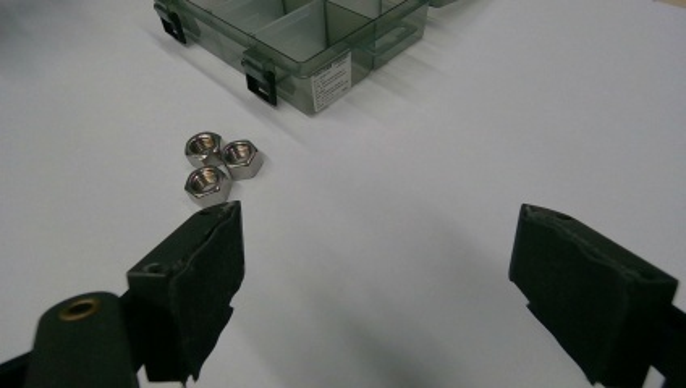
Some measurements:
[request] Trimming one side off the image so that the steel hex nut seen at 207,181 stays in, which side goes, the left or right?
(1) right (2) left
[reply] 1
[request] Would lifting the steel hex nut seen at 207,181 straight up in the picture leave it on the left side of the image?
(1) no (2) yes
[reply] 2
